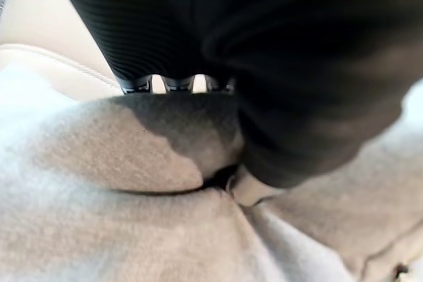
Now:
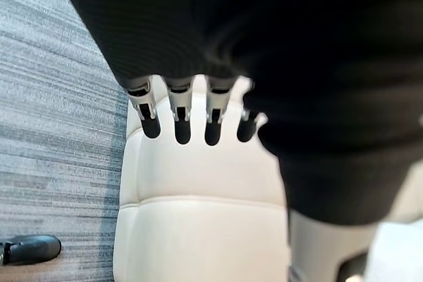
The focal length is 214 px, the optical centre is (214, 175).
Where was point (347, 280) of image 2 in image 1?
on the gripper
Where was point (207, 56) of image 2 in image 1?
on the gripper
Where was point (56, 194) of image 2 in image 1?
out of view
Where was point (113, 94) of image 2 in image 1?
out of view
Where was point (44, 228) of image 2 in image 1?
out of view
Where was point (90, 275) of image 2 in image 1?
out of view
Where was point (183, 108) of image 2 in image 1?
moved
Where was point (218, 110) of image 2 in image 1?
moved
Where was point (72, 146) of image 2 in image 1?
out of view
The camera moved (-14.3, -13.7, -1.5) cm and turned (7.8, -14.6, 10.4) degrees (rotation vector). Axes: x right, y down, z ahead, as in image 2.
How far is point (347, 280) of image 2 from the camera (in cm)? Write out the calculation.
In image 1: it moves with the camera, so can't triangulate
Estimated depth ≈ 6.8 cm
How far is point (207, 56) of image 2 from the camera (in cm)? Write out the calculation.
In image 1: it moves with the camera, so can't triangulate
Estimated depth ≈ 7.0 cm
